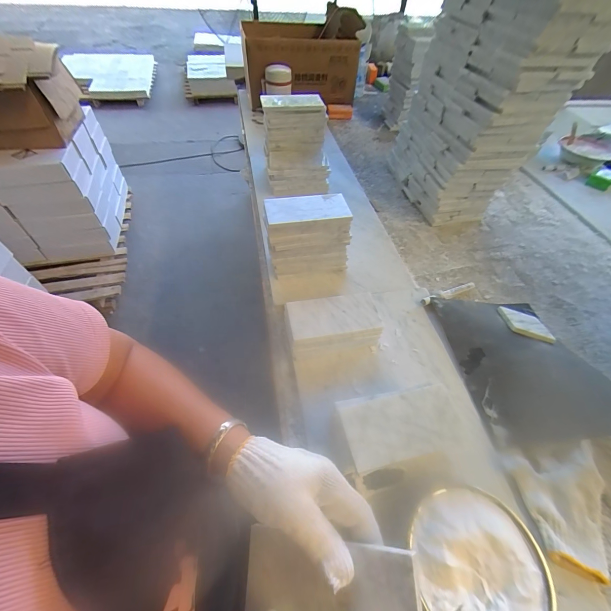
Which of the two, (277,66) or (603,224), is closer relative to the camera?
(603,224)

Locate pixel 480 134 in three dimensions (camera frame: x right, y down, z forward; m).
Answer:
(0.355, -0.348, 0.600)

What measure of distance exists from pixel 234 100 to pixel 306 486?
225.2cm

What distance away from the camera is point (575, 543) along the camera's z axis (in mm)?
356

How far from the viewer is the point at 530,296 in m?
0.627

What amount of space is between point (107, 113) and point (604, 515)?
2.492 meters

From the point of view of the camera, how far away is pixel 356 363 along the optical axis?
50.7cm

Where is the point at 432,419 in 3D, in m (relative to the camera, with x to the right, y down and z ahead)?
(0.162, 0.145, 0.376)

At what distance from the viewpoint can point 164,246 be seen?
1.710m

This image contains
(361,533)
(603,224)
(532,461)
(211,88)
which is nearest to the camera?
(361,533)

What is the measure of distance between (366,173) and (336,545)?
902mm

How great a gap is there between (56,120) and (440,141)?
1.243 m

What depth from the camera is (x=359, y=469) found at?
340 millimetres

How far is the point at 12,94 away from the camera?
2.855 ft

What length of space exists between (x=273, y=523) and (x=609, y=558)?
0.446 meters

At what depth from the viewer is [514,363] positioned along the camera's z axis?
485 millimetres

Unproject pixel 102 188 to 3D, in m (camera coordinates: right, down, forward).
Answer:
(-0.920, -0.532, 1.341)

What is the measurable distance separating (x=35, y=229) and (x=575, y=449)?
177.5cm

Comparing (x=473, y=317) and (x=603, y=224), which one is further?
(x=603, y=224)

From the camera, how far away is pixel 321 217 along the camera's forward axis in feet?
1.732

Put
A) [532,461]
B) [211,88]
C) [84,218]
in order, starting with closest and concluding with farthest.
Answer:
1. [532,461]
2. [84,218]
3. [211,88]

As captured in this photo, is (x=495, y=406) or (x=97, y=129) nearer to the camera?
(x=495, y=406)

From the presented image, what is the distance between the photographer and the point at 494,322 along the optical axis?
55.2cm
